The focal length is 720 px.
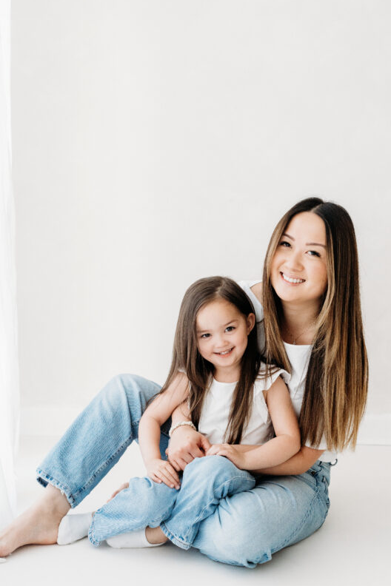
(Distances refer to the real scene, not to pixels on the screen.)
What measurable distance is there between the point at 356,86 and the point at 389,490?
50.6 inches

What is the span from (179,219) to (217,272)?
0.22m

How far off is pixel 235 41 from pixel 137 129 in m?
0.43

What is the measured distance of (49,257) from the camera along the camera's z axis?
247 centimetres

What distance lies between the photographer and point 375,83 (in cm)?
234

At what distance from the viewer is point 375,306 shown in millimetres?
2375

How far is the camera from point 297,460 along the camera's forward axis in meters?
1.41

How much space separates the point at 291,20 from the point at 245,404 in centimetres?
146

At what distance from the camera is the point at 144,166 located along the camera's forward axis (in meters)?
2.42

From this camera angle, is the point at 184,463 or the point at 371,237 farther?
the point at 371,237

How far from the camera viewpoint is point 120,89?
2419 millimetres

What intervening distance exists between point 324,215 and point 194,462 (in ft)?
1.79

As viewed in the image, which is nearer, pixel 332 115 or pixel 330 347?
pixel 330 347

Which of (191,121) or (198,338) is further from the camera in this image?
(191,121)

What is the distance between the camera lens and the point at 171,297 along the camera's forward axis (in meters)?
2.44

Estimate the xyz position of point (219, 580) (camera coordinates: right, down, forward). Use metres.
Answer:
(0.04, 0.52, 1.27)

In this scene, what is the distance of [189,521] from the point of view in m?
1.32

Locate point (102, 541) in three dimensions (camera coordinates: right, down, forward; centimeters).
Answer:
(-19, 50, 143)

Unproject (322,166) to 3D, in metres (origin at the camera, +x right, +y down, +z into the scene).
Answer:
(0.42, -0.41, 2.36)

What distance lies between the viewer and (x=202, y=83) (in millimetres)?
2385

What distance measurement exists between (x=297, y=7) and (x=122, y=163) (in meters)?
0.76
